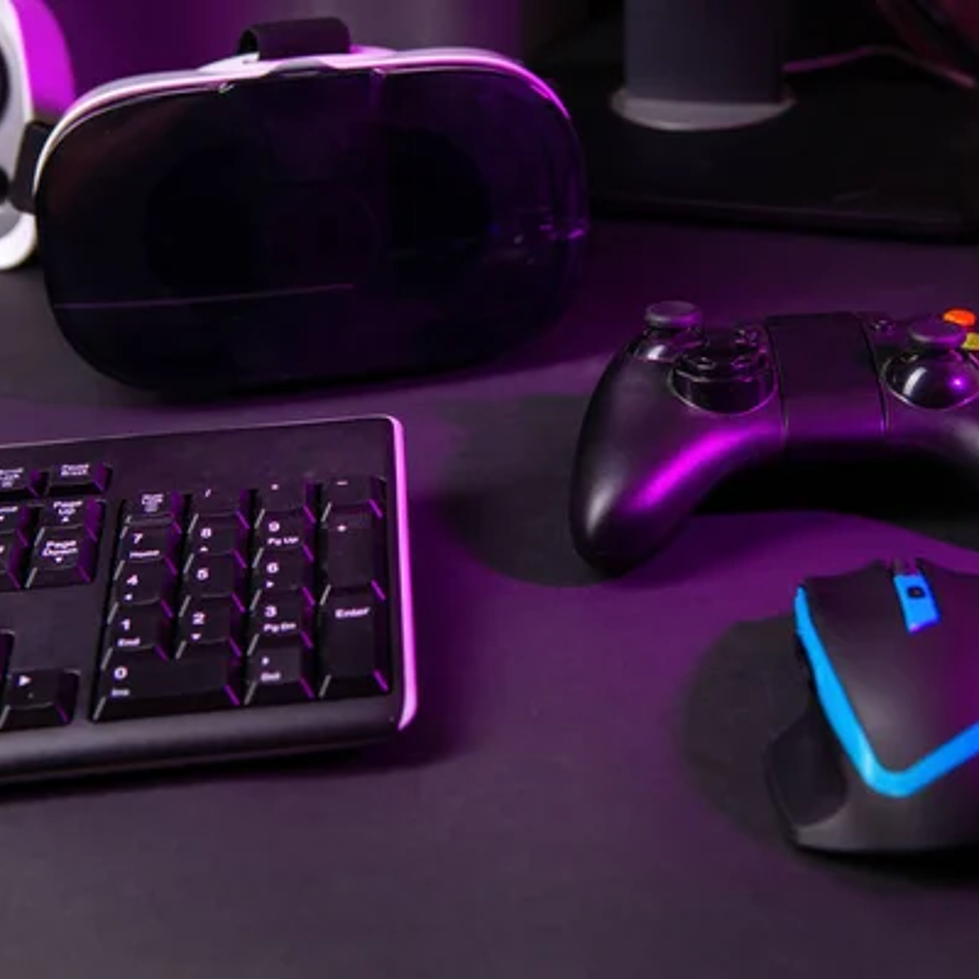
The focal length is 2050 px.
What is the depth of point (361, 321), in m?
0.695
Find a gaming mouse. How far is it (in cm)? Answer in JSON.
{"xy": [919, 718], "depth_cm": 49.0}
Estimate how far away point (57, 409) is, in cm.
69.0
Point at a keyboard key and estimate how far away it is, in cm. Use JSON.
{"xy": [165, 686], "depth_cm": 52.8}
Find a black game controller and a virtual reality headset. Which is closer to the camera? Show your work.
Black game controller: at (830, 417), depth ≈ 61.1 cm
Virtual reality headset: at (307, 211), depth ≈ 68.0 cm
Depths: 61.1 < 68.0
Answer: black game controller
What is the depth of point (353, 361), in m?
0.700
